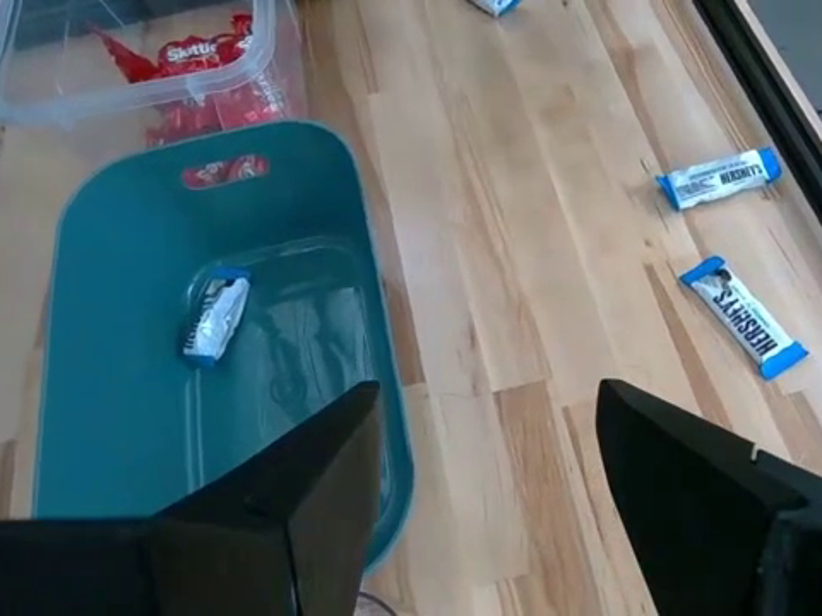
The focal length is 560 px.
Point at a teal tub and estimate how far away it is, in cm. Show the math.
Position in the image: (154, 421)
Edges: (48, 321), (391, 349)
Apparent size = √((391 - 48)² + (349 - 321)²) = 344 px
Real size ≈ 20.9 cm
Distance from the camera = focal length · real size / apparent size = 560 · 20.9 / 344 = 34.0 cm
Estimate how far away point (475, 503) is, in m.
0.367
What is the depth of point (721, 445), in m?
0.076
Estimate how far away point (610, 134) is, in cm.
47.1
